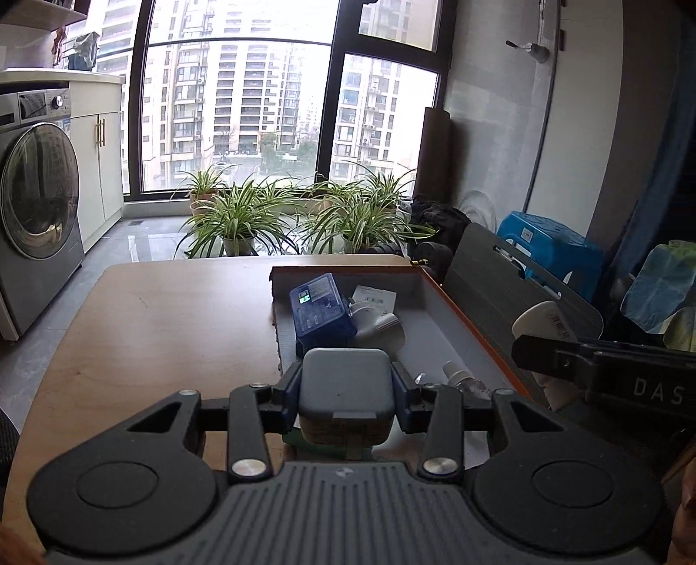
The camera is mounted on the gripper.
### For this image, determine the depth of point column 229, row 281.
49cm

### Farther one, point column 517, row 278 or point column 447, row 208?
Point column 447, row 208

### I'd like the distance from the camera to point column 342, row 237.
132cm

### Point column 107, row 340 closer than 16cm to the lens?
No

### Let me check the distance from point column 342, row 237 to point column 486, row 175.
86cm

### How much distance separates the camera from point column 224, row 68?
144cm

### How much distance lies between point column 229, row 281 and point column 517, row 278, point to point?
73cm

### Estimate how far point column 107, row 340 lies from point column 447, row 208 in the physical scene.
150cm

